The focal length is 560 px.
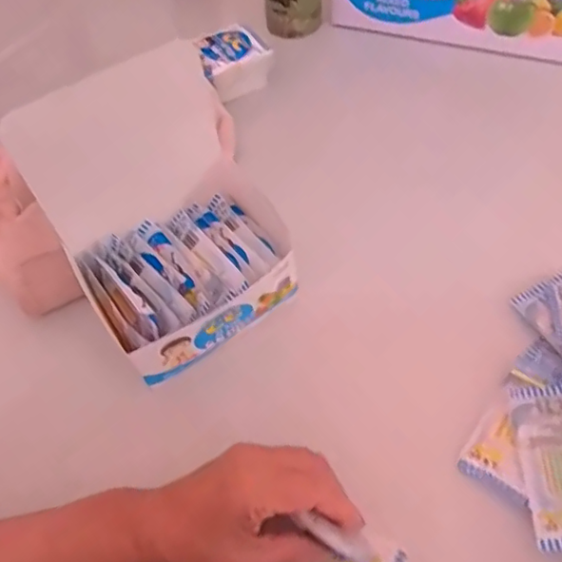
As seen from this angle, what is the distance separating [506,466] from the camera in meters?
0.39

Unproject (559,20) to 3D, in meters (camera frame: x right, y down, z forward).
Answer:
(0.289, -0.271, 0.571)

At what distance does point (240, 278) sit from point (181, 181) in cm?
10.8

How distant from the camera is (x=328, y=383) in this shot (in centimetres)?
63.2

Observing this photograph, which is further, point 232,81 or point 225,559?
point 232,81

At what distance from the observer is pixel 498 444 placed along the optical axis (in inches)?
15.44

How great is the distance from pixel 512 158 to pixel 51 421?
0.55 metres

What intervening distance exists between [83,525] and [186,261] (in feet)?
0.66

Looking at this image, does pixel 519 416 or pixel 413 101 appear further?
pixel 413 101

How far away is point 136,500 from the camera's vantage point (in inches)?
13.76

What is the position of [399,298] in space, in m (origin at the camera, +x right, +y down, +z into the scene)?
(0.134, 0.019, 0.633)

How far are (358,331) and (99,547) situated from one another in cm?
37.5

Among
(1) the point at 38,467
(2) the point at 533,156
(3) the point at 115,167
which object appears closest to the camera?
(3) the point at 115,167

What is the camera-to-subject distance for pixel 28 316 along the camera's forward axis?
46.9cm

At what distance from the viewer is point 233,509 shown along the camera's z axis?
322mm

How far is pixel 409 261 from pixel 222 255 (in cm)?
26.7

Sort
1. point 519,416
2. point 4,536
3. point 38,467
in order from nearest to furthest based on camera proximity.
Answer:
point 4,536 < point 519,416 < point 38,467

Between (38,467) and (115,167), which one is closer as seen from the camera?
(115,167)

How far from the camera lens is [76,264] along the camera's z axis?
1.386 ft

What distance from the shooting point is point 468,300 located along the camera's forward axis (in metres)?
0.61

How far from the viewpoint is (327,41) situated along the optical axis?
68.5 centimetres

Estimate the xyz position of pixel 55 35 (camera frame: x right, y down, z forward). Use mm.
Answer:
(-210, -229, 521)

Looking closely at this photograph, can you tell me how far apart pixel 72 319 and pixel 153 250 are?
0.10m
